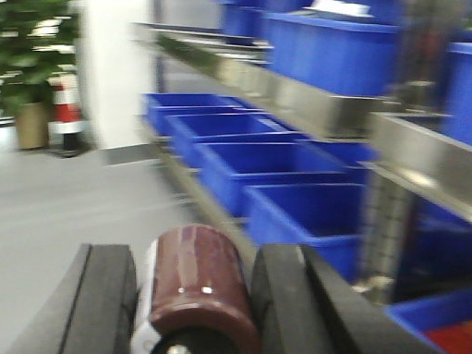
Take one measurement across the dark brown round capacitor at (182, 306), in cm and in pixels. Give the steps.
Real span ≈ 2.5 cm
Edges: (138, 306), (250, 306)
Span in the image = 250 − 138 = 112 px
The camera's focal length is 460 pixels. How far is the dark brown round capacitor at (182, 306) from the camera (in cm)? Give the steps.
Depth = focal length × real span ÷ span in the image = 460 × 2.5 ÷ 112 = 10.3 cm
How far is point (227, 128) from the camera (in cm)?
205.6
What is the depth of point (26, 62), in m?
2.437
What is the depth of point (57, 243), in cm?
182.3
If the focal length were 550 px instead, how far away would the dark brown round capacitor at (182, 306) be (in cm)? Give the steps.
Depth = focal length × real span ÷ span in the image = 550 × 2.5 ÷ 112 = 12.3 cm
